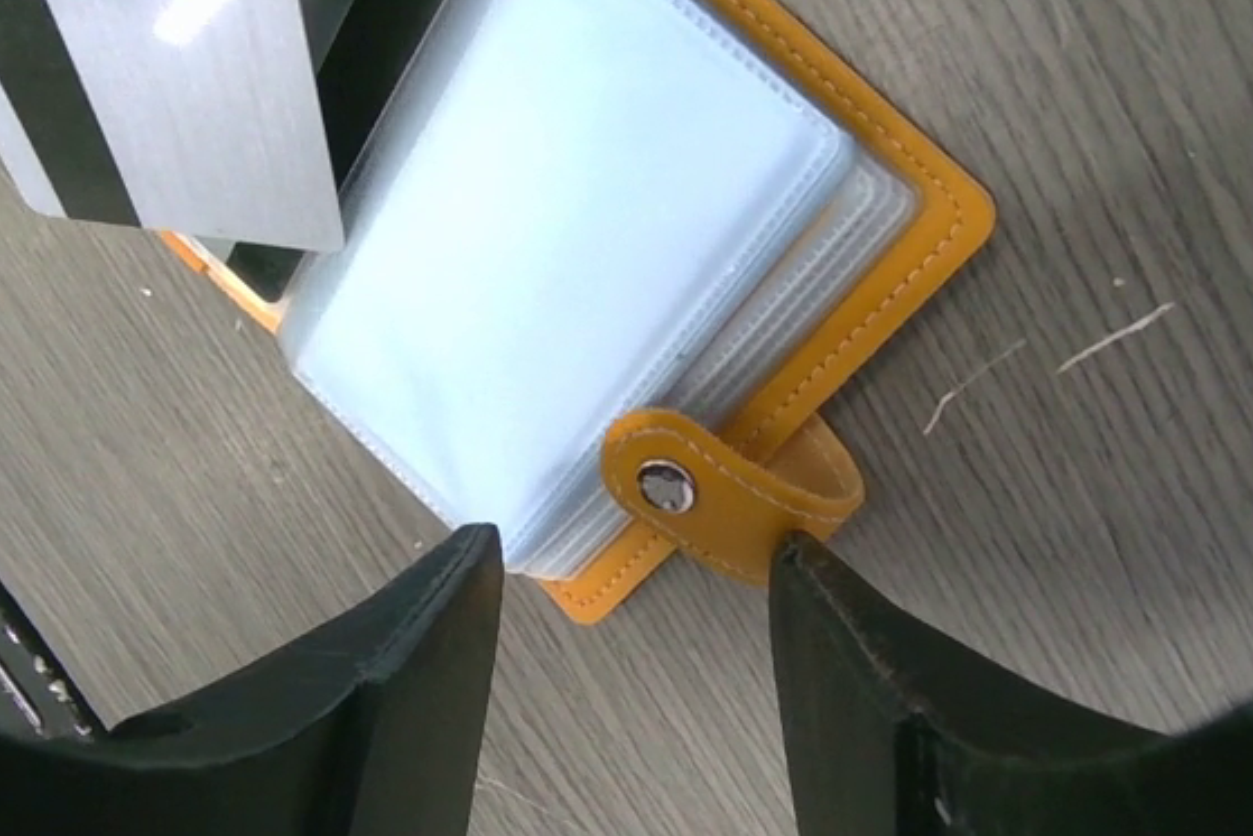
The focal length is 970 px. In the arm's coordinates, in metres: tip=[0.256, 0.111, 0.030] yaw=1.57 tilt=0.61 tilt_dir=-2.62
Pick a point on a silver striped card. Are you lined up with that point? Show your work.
Silver striped card: pixel (137, 63)
Where the gripper would land if it went straight down: (635, 538)
Gap right in the picture ~ -0.068 m
Gap up in the picture ~ 0.071 m
Picture right, in the arm's axes = (cos(yaw), sin(yaw)) = (cos(1.57), sin(1.57)) = (0.001, 1.000)
Picture up, in the arm's axes = (-sin(yaw), cos(yaw)) = (-1.000, 0.001)
Move = gap right * picture right + gap up * picture up = -0.068 * (0.001, 1.000) + 0.071 * (-1.000, 0.001) = (-0.071, -0.068) m
New position = tip + move = (0.256, 0.111) + (-0.071, -0.068) = (0.185, 0.043) m
Distance to move = sqrt((-0.071)**2 + (-0.068)**2) = 0.098 m
Lined up (within 0.02 m)? 0.098 >= 0.02, so no
